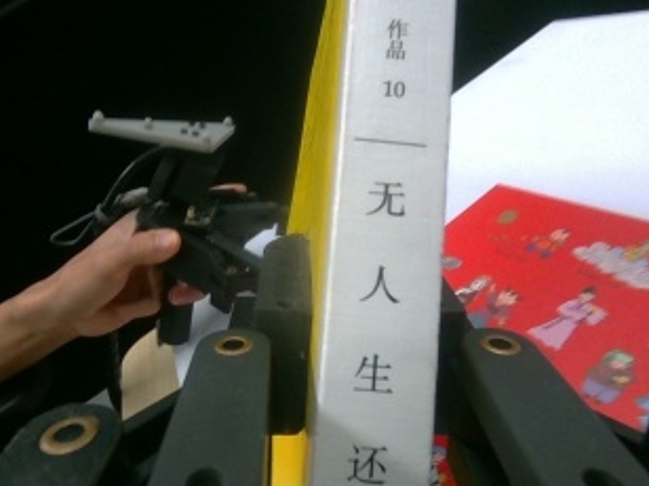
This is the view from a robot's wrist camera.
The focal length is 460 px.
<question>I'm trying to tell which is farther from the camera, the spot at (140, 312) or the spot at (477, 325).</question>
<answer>spot at (140, 312)</answer>
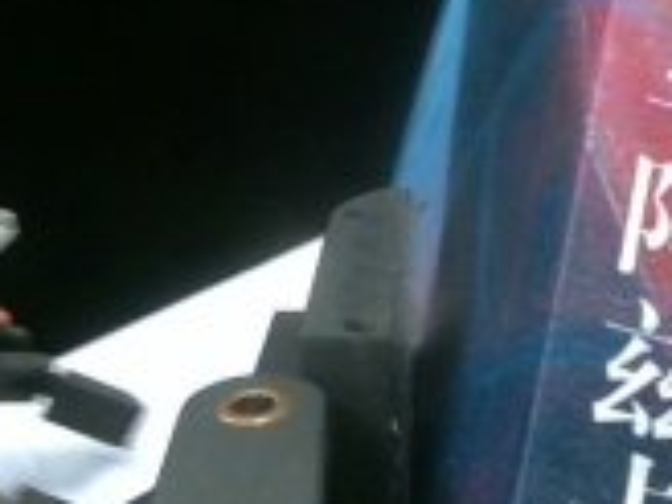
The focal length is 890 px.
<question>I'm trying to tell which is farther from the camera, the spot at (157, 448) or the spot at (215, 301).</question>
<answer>spot at (215, 301)</answer>
